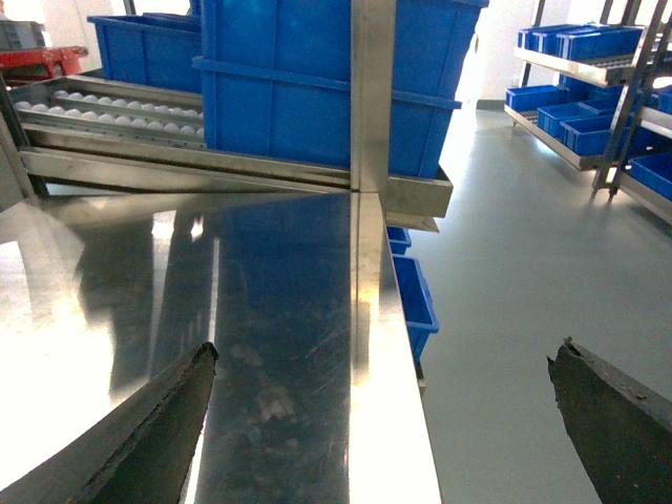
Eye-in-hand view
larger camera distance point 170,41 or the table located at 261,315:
Point 170,41
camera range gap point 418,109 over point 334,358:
36.4 cm
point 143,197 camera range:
74.4 cm
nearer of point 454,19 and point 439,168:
Point 454,19
